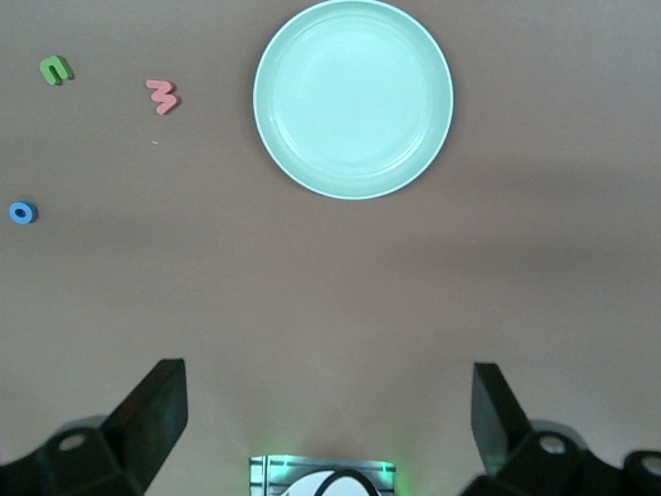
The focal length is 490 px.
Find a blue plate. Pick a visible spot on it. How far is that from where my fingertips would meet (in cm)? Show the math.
Where the fingertips would meet: pixel (333, 373), depth: about 16.4 cm
Blue plate: pixel (353, 87), depth: about 49.7 cm
Ahead = object depth - fingertip depth = 49.7 - 16.4 = 33.3 cm
Right of the fingertips: about -0.2 cm
Down from the fingertips: about -17.0 cm
Total distance = sqrt(ahead^2 + right^2 + down^2) = sqrt(33.3^2 + (-0.2)^2 + (-17.0)^2) = 37.4 cm
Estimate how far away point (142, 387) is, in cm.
12.9
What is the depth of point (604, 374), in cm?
60.6
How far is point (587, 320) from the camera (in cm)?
58.3
